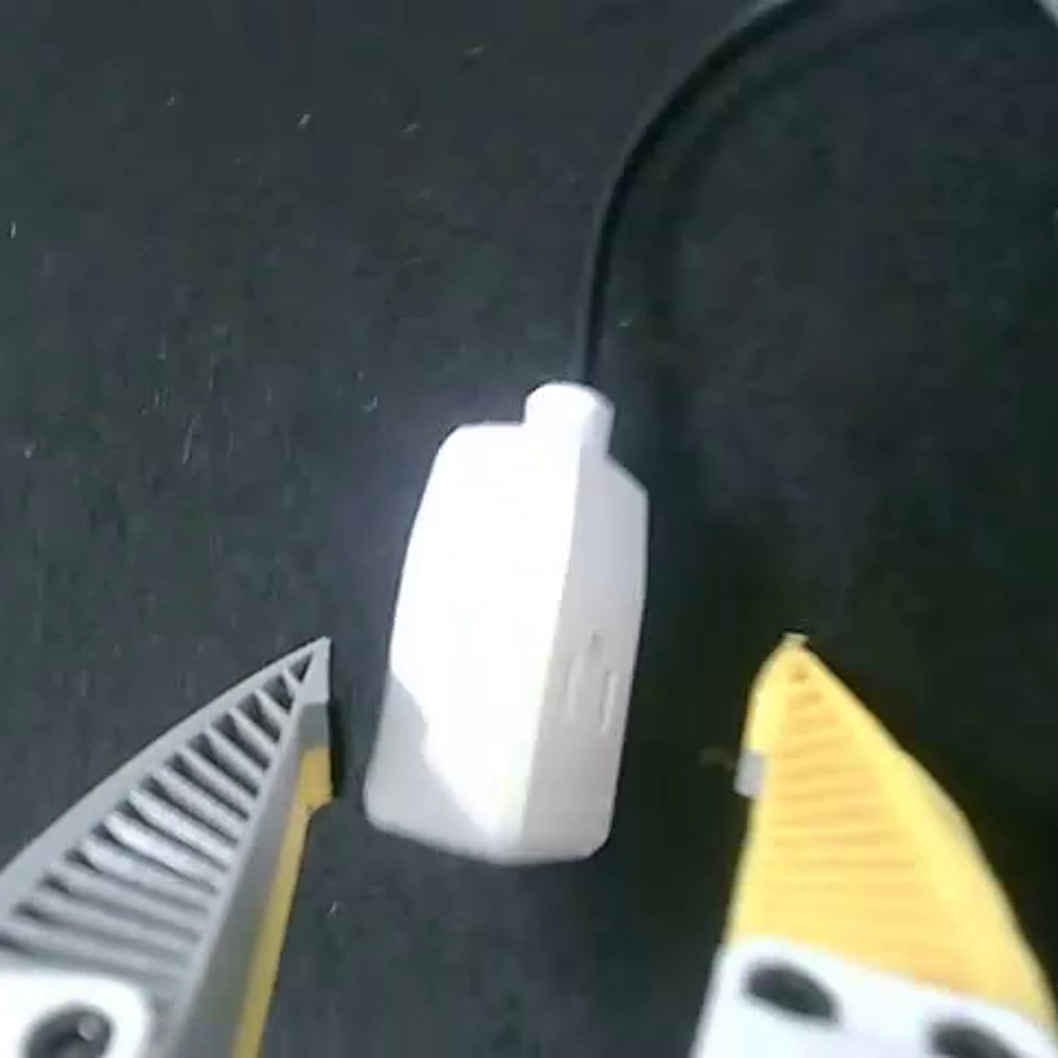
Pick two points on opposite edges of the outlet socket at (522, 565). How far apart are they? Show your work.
Actual size ≈ 5.7 cm
Opposite edges: (479, 859), (550, 383)
Apparent size = √((550 − 479)² + (859 − 383)²) = 481 px
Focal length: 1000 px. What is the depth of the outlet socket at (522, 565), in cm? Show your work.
Distance from the camera = focal length × actual size ÷ apparent size = 1000 × 5.7 ÷ 481 = 11.9 cm
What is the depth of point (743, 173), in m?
0.15
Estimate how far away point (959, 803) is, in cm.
11.6
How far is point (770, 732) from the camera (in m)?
0.10
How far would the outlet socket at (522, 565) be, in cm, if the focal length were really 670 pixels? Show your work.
Distance from the camera = focal length × actual size ÷ apparent size = 670 × 5.7 ÷ 481 = 7.9 cm
